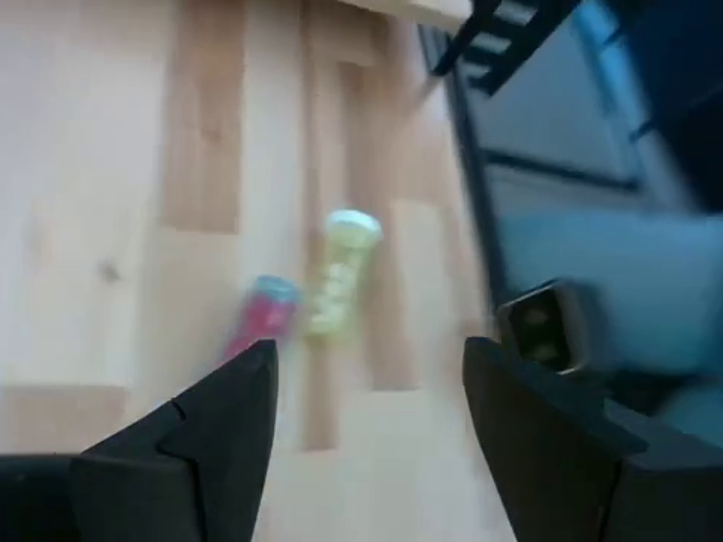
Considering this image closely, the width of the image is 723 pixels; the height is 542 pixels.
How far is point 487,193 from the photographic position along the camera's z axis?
0.322 m

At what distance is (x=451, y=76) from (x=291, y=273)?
203 mm

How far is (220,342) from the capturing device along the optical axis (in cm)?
21.0

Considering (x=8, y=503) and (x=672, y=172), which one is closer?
(x=8, y=503)

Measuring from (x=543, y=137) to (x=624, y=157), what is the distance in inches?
16.20

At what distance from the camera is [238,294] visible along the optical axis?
0.223m

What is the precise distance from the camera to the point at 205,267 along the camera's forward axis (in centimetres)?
22.1

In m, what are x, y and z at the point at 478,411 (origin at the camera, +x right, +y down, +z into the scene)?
(0.023, 0.028, 0.099)

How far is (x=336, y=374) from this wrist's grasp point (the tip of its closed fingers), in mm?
121

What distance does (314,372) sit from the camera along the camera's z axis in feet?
0.730

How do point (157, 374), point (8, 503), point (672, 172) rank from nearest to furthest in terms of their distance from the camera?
point (8, 503)
point (157, 374)
point (672, 172)

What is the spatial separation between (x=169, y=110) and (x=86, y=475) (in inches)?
9.64

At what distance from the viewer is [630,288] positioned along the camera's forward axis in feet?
1.956

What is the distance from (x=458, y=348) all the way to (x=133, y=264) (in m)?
0.166

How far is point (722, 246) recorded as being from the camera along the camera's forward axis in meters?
0.601

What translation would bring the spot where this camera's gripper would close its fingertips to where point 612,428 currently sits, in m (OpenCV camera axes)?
(0.031, 0.001, -0.043)

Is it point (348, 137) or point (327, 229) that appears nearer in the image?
point (327, 229)

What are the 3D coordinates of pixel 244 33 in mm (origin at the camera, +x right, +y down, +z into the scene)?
(-71, -143, 289)

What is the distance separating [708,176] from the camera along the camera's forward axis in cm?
187.6

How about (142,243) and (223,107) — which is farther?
(223,107)

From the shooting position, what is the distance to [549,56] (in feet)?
6.787

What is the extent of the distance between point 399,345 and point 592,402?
6.86 inches

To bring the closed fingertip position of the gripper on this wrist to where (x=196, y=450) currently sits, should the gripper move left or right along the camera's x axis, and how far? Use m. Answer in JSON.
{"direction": "left", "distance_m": 0.022}

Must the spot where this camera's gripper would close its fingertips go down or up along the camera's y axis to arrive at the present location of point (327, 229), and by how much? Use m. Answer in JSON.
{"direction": "up", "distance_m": 0.042}

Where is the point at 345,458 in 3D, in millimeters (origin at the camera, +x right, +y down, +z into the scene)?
(-7, 82, 213)

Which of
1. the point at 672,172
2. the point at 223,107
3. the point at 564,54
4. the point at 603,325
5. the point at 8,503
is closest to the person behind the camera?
the point at 8,503

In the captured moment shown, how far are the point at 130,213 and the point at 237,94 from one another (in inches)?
3.80
